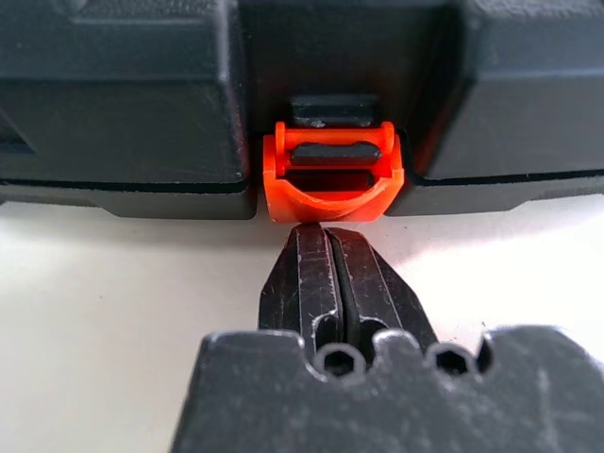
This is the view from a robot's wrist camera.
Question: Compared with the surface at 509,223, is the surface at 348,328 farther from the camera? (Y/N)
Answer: N.

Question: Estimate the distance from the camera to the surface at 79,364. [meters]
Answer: 0.095 m.

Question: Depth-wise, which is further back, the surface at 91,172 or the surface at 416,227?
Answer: The surface at 416,227.

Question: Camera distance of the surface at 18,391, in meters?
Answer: 0.093 m.

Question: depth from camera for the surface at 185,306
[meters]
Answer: 0.100 m.

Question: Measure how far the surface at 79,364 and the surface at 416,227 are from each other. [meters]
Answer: 0.097 m.

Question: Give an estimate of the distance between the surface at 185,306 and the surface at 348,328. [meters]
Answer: 0.054 m.

